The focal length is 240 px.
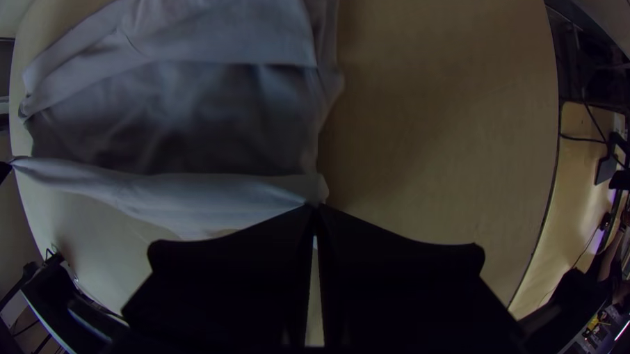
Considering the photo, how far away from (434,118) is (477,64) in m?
0.08

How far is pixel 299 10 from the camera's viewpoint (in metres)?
0.13

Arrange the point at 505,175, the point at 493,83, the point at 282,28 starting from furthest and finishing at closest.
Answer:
the point at 505,175 > the point at 493,83 > the point at 282,28

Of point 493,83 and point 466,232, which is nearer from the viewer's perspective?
point 493,83

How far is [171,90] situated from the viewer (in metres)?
0.16

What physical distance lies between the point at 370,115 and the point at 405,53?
0.213ft

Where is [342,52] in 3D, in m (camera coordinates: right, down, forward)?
(0.023, -0.102, 0.177)

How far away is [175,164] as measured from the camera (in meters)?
0.18

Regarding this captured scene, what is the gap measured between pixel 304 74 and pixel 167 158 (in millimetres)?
139

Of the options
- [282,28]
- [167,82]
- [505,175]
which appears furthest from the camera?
[505,175]

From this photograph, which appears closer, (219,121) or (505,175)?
(219,121)

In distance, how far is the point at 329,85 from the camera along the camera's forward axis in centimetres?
16.1

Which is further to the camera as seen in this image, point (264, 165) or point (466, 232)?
point (466, 232)

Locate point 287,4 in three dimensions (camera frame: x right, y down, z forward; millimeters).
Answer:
(-18, -112, 126)

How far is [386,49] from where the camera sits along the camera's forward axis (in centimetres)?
17.5

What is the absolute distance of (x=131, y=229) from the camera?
23.6 centimetres

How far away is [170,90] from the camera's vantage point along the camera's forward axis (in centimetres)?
15.9

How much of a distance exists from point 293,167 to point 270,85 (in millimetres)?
64

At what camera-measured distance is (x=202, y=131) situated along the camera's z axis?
0.17 metres

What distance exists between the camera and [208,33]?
137 mm

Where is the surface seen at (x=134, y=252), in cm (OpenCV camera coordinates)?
(-24.4, 11.2, 24.7)

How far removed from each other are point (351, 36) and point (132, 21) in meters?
0.20

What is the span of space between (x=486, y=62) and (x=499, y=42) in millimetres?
35
